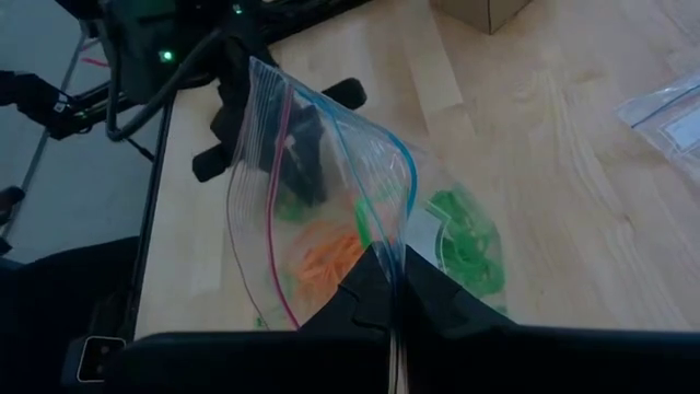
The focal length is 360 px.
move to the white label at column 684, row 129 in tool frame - 25.3 cm to the right; 0.9 cm up; 18.6 cm forward
